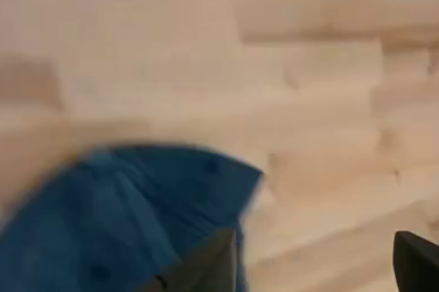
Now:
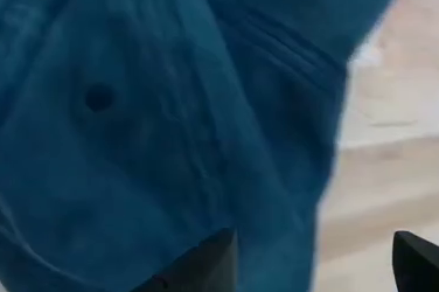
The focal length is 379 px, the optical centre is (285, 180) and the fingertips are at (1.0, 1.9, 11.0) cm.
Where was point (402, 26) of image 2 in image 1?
[284, 175]
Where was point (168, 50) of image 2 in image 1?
[133, 245]
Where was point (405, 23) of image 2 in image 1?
[286, 173]
